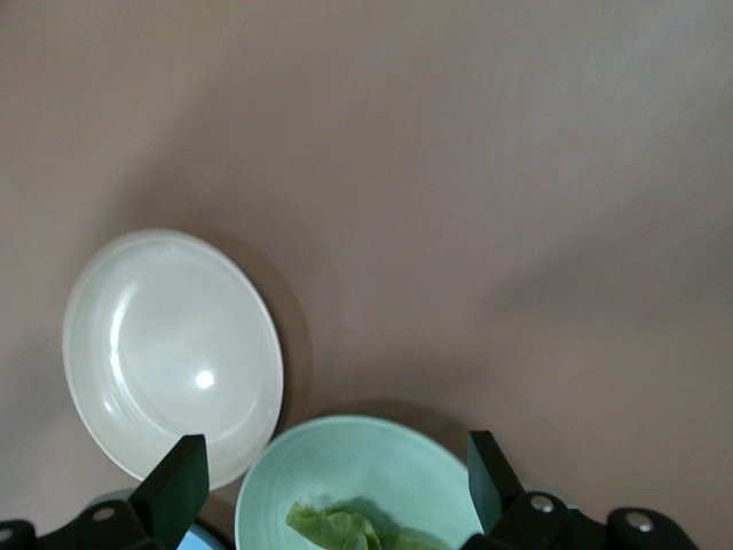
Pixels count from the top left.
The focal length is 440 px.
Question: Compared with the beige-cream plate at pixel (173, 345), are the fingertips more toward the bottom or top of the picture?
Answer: bottom

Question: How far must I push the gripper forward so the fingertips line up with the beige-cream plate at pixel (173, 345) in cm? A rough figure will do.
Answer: 19cm

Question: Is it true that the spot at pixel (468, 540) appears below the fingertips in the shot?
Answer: yes

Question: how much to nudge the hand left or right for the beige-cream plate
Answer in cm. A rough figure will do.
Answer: left: 14cm

